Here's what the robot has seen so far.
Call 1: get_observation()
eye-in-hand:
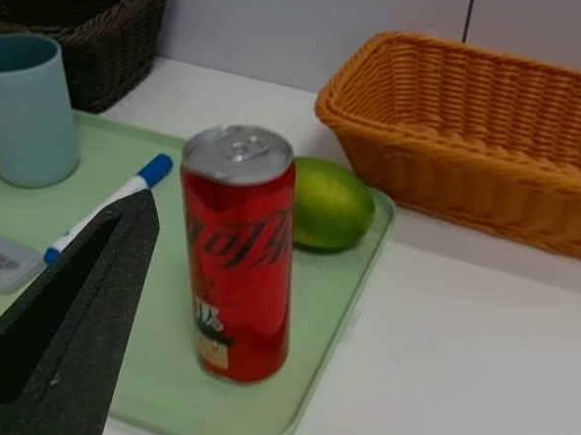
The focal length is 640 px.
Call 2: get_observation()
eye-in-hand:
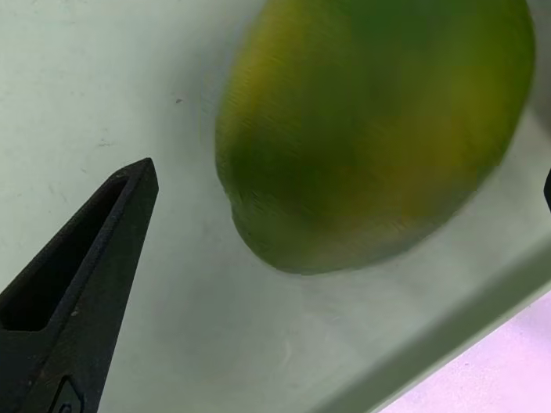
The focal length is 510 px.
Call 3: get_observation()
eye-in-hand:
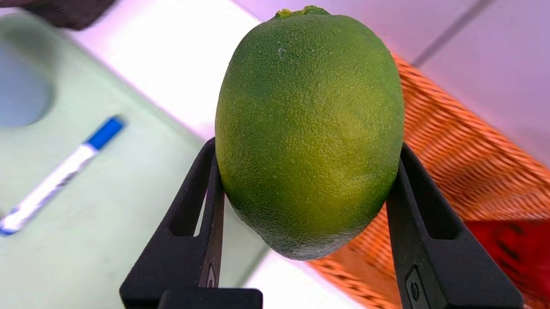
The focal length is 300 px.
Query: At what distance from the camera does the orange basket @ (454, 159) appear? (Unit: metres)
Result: about 0.304 metres
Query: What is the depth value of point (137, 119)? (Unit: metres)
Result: about 0.320 metres
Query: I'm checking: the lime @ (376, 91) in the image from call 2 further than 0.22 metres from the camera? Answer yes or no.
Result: no
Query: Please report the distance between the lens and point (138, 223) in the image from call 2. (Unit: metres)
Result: about 0.111 metres
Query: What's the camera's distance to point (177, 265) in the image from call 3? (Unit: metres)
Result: about 0.075 metres
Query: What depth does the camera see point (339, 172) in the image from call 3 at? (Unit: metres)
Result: about 0.084 metres
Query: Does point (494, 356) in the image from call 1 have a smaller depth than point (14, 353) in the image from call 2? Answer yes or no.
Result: no
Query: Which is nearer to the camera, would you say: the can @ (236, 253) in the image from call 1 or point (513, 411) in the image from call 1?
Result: the can @ (236, 253) in the image from call 1
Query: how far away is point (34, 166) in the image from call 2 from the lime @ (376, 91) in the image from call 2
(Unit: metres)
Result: about 0.115 metres
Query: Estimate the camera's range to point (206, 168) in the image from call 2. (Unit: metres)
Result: about 0.158 metres
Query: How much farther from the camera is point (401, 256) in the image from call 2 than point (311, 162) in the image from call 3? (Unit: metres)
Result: 0.078 metres
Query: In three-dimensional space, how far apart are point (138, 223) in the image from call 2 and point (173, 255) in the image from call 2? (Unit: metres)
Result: about 0.056 metres
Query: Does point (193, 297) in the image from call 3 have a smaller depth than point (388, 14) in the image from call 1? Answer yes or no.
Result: yes
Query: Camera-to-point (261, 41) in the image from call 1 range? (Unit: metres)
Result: about 0.678 metres
